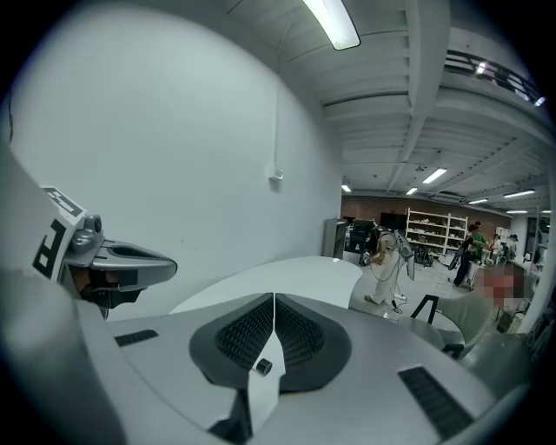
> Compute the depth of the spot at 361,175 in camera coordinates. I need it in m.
3.733 m.
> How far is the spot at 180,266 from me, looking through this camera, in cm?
45.1 cm.
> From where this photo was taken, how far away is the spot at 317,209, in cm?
141.2 cm.
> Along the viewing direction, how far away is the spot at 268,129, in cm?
71.7 cm.
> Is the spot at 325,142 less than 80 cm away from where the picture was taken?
Nope.
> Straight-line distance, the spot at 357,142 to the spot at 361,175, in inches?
80.6 in.
